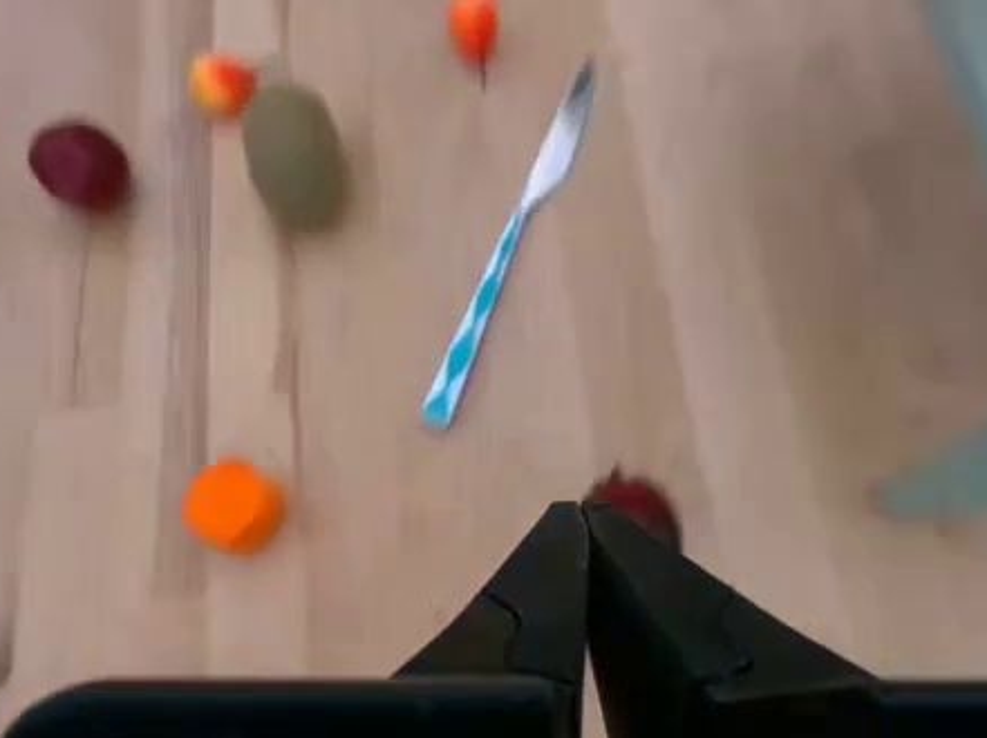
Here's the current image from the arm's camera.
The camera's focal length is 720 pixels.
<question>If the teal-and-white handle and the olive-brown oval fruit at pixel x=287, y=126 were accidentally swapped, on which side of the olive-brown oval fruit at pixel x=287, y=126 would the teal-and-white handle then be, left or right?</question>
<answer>Left.</answer>
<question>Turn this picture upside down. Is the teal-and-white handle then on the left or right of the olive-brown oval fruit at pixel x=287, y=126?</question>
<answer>Left.</answer>
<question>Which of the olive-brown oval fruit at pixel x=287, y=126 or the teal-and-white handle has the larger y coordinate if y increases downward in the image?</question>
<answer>The teal-and-white handle.</answer>
